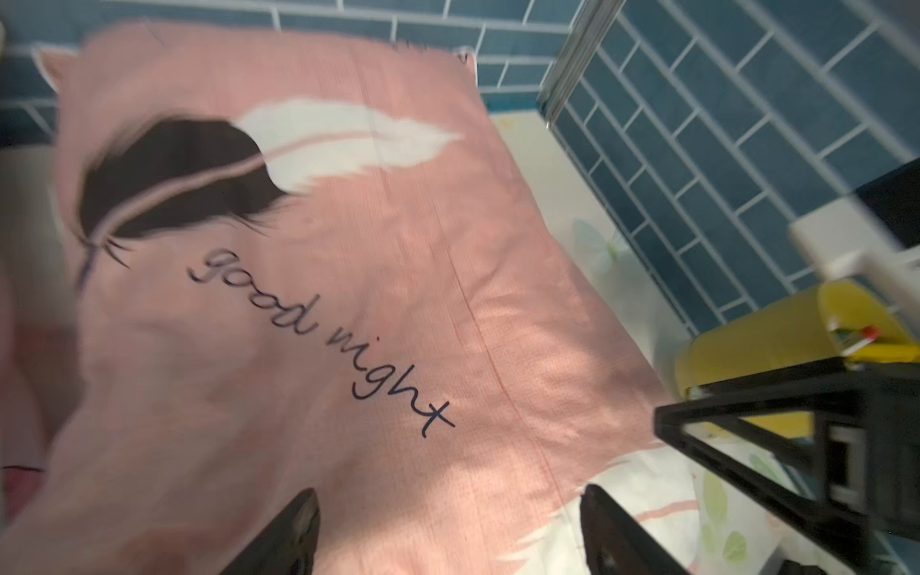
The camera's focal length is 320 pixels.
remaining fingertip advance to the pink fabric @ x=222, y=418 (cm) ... 5.6
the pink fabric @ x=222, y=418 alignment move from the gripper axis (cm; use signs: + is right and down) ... [-11.4, 3.2]
